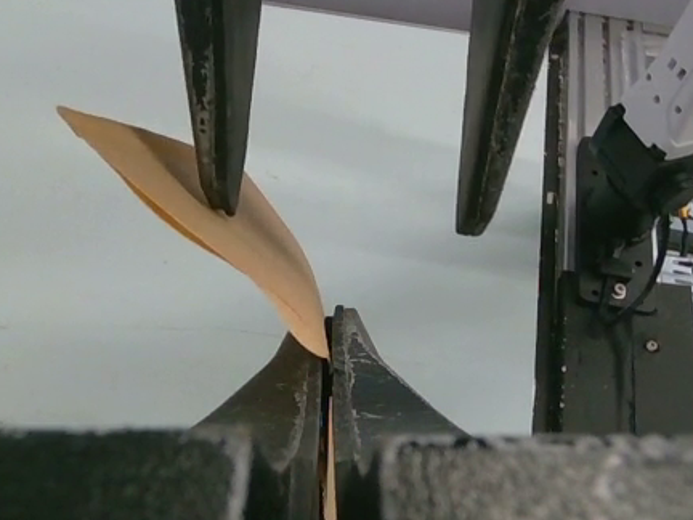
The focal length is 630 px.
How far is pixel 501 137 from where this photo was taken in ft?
0.381

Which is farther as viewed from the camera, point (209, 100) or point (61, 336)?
point (61, 336)

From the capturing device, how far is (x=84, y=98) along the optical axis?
688mm

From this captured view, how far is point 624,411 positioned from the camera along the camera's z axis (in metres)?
0.523

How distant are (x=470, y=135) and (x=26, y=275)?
557 millimetres

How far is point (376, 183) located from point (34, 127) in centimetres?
37.4

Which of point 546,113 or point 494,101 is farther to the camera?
point 546,113

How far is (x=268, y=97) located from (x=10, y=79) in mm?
298

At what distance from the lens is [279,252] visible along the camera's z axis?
0.461 feet

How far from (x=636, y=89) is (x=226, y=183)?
458 mm

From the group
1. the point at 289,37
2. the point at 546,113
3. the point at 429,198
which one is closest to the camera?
the point at 429,198

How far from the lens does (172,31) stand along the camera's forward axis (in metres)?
0.746

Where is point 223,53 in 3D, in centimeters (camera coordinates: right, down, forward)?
(-2.2, -3.8, 11.3)

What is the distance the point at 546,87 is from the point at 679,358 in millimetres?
338

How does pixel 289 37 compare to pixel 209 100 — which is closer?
pixel 209 100

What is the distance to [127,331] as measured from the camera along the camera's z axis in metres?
0.550

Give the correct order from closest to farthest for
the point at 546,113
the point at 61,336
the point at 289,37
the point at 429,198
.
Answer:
the point at 61,336, the point at 429,198, the point at 546,113, the point at 289,37

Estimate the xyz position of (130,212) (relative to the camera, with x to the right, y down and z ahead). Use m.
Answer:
(-0.213, -0.047, 0.613)

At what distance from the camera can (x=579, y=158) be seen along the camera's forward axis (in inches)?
25.60

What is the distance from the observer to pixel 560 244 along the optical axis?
0.606 metres

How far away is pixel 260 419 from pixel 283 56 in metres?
0.697

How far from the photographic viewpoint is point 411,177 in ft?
2.112

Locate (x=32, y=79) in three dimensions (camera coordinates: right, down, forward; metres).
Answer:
(-0.358, -0.206, 0.701)
